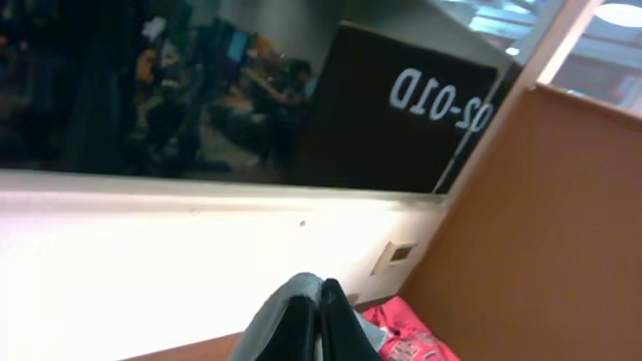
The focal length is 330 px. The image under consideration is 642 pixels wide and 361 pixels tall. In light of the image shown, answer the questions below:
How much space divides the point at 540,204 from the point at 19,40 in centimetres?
106.4

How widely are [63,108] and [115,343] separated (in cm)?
44.3

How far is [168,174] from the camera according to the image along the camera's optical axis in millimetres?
531

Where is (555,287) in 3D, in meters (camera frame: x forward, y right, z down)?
(0.809, 0.585, 0.266)

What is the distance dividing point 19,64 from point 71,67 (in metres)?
0.048

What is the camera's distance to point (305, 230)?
28.16 inches

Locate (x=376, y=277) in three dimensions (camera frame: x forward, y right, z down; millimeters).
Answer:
(1005, 168, 296)

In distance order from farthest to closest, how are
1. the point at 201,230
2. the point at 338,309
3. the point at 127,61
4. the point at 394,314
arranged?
the point at 394,314 > the point at 201,230 > the point at 127,61 > the point at 338,309

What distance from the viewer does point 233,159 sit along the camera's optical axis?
1.914 feet

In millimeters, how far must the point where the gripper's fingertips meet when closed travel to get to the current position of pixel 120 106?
471

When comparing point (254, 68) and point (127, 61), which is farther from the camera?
point (254, 68)

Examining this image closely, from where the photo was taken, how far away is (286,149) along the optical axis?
2.082ft

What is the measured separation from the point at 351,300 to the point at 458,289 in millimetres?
336

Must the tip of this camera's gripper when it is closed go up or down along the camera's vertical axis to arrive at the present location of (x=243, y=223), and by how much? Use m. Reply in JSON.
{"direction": "down", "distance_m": 0.044}

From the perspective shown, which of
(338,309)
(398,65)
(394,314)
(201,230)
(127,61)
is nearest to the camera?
(338,309)

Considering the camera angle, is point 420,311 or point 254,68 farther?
point 420,311

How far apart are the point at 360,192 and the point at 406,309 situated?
13.66 inches

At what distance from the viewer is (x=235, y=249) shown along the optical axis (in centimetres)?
63.5

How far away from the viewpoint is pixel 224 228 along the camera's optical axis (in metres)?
0.593

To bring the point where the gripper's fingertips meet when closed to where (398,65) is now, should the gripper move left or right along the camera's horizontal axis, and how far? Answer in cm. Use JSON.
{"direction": "right", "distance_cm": 16.0}

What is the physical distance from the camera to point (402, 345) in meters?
0.740

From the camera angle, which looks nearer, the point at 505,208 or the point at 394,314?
the point at 394,314

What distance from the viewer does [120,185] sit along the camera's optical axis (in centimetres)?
48.0

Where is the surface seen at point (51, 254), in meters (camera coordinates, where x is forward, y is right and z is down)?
(0.455, -0.383, 0.103)

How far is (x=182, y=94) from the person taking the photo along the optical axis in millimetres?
484

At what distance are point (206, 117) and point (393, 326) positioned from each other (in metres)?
0.637

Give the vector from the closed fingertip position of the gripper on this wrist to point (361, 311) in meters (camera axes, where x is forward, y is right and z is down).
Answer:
(0.918, 0.124, 0.371)
